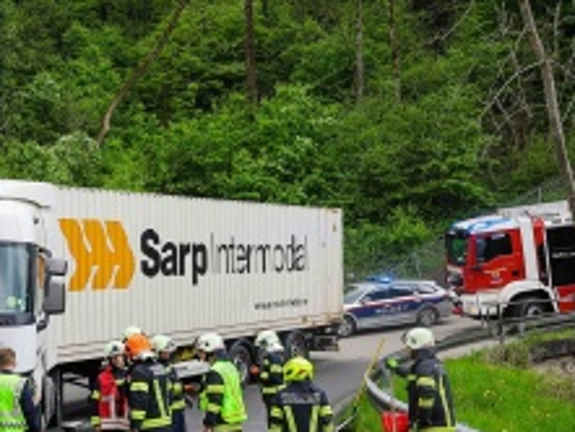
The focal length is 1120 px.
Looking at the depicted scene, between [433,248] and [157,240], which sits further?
[433,248]

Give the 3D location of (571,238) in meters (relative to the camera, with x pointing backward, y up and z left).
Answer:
(-33.07, -0.67, -8.00)

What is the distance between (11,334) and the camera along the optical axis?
1237cm

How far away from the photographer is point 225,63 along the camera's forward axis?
4370 cm

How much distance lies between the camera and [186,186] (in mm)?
37140

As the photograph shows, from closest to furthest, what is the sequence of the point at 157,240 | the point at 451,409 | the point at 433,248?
the point at 451,409 → the point at 157,240 → the point at 433,248

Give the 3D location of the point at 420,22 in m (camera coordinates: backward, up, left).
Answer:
(-45.60, 7.64, -5.14)

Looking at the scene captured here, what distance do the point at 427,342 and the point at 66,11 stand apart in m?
38.0

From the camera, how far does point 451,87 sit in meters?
39.0

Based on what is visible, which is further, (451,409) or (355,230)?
(355,230)

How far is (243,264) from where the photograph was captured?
2274cm

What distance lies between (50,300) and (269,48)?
33.4m

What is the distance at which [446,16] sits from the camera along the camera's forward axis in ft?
154

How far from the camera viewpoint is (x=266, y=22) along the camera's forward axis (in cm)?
4661

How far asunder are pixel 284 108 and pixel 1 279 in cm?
2593

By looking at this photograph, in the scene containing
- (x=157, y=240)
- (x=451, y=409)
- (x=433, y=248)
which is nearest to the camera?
(x=451, y=409)

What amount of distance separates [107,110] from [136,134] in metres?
2.42

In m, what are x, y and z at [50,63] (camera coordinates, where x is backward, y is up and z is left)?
(-42.36, 5.85, 9.10)

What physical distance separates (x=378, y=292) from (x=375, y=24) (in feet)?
52.9

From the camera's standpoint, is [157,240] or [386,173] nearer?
[157,240]

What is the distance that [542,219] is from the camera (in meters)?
32.5

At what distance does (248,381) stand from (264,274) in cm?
228

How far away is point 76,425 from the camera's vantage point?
16.4 metres
